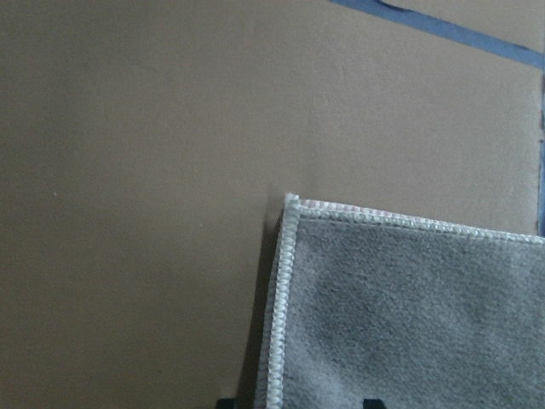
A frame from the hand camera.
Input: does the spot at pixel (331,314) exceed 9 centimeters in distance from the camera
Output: Yes
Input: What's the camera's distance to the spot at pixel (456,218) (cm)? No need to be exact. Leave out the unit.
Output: 19
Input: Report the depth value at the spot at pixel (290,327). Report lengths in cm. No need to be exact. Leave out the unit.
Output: 17
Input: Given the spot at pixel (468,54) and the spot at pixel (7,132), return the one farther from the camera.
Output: spot at pixel (468,54)
